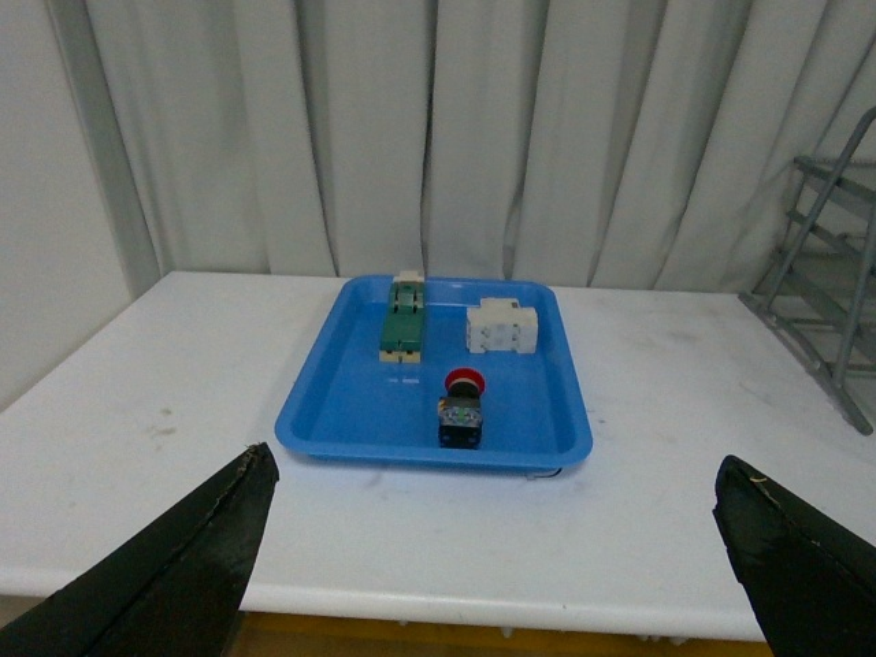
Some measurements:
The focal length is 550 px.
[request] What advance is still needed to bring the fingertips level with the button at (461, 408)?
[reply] 0.305 m.
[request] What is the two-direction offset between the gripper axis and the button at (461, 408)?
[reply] 0.013 m right and 0.224 m down.
